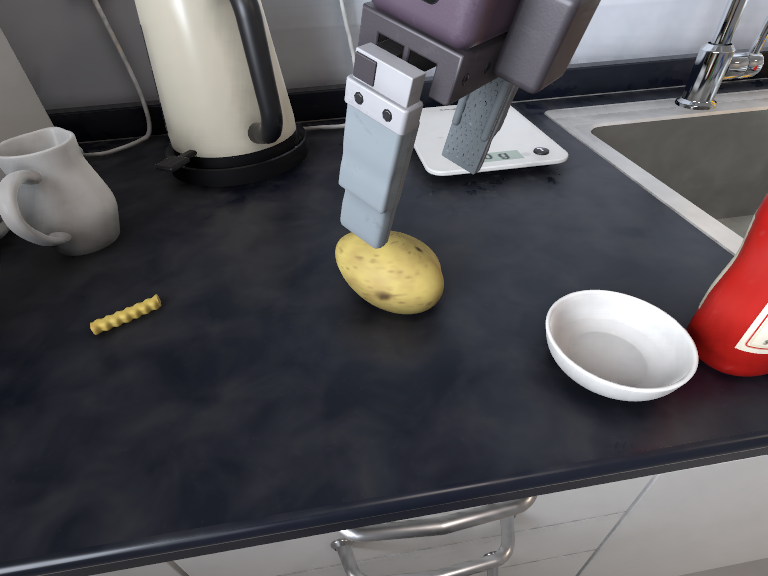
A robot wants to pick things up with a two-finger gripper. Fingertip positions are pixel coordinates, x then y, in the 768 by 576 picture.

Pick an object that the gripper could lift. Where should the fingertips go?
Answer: [[64, 343], [187, 297]]

